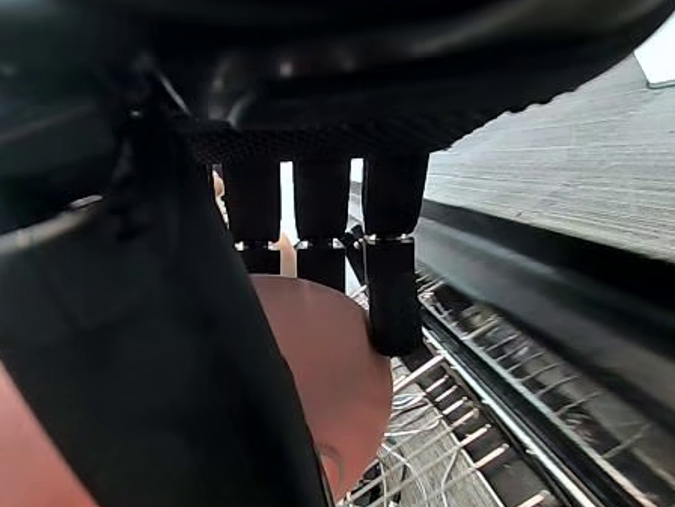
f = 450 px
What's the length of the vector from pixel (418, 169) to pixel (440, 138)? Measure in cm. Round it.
I get 4cm.
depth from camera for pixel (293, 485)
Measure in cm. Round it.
Somewhere near 6cm.
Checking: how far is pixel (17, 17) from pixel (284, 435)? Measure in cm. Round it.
Close to 6cm.
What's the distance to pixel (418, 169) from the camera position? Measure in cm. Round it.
The camera is 12cm from pixel (418, 169).
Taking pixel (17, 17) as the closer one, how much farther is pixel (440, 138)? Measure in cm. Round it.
By about 4cm.
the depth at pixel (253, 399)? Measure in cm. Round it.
The depth is 6cm.
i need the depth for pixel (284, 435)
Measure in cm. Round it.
It's roughly 6cm from the lens.
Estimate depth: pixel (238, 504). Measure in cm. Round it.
Approximately 6cm.
